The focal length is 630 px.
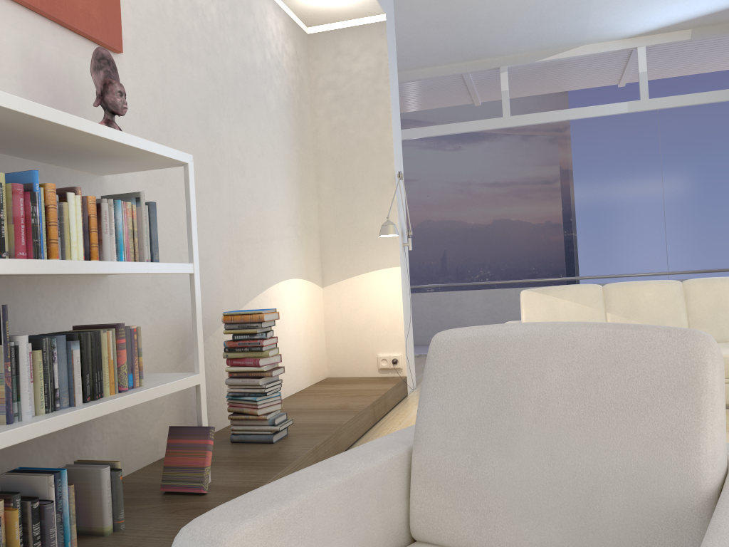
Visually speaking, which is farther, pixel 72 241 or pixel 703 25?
pixel 703 25

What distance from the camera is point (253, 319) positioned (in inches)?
130

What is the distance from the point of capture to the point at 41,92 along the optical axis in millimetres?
2500

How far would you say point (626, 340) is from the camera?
1280 mm

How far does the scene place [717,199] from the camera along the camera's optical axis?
7005 mm

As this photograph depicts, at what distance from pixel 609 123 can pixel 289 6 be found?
4.11 meters

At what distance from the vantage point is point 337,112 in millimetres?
5477

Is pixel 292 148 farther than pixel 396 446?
Yes

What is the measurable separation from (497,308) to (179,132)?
6143 millimetres

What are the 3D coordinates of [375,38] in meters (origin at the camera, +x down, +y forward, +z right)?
(-2.01, 5.38, 0.09)

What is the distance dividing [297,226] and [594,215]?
157 inches

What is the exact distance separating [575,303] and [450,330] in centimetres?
374

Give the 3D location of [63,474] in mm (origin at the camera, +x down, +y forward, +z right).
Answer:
(627, 1969, -938)

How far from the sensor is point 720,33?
6967 mm

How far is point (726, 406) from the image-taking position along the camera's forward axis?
4.18 metres

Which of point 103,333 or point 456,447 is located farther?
point 103,333

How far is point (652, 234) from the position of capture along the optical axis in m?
7.19

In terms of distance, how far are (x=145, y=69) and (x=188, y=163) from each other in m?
0.85

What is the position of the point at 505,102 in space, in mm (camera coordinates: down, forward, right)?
(-2063, 7605, 1702)

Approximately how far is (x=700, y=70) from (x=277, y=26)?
618 cm

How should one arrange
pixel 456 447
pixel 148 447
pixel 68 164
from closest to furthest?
1. pixel 456 447
2. pixel 68 164
3. pixel 148 447

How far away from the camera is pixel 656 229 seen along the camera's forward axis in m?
7.17

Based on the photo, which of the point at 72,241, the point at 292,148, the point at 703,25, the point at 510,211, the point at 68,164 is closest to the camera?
the point at 72,241
